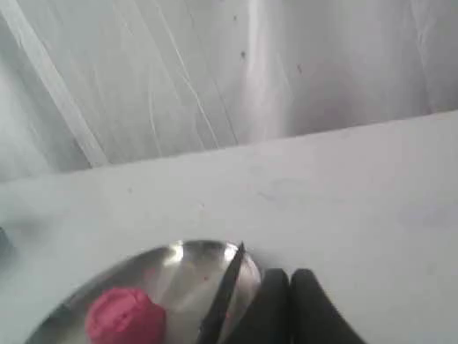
- Suppose the planner flips the frame vertically. Which side, right or left, holds the pink dough?
- Left
- To shove the pink dough toward the middle of the image, which side of it do you press on, left or right?
- Left
